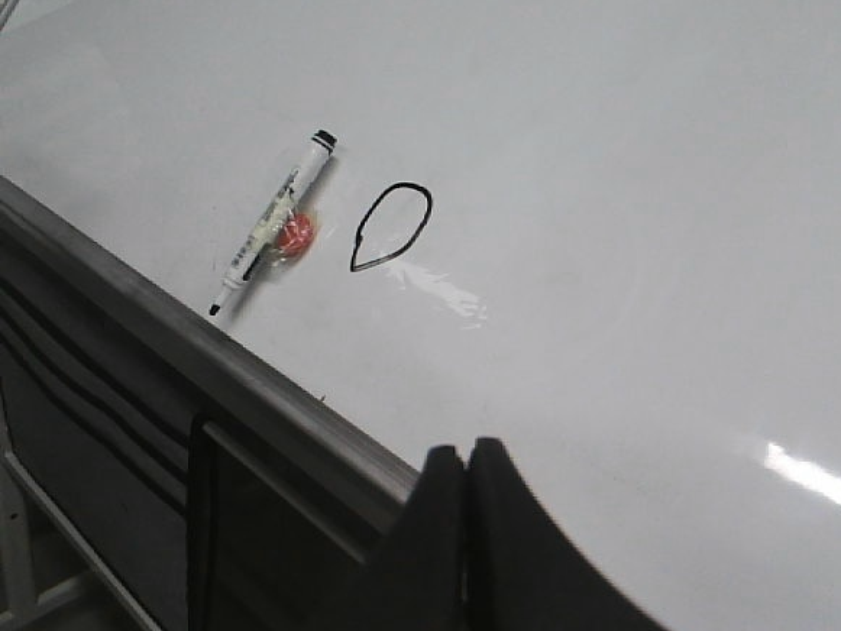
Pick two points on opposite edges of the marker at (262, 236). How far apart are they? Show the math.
True size ≈ 14.2 cm
Endpoints: (211, 315), (329, 134)
Apparent size = √((329 − 211)² + (315 − 134)²) = 216 px
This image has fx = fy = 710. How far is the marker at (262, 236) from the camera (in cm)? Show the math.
Depth = focal length × true size / apparent size = 710 × 14.2 / 216 = 46.7 cm
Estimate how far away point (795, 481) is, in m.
0.304
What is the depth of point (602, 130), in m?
0.392
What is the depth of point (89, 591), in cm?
120.5
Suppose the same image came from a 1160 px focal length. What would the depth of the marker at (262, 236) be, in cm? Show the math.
Depth = focal length × true size / apparent size = 1160 × 14.2 / 216 = 76.3 cm
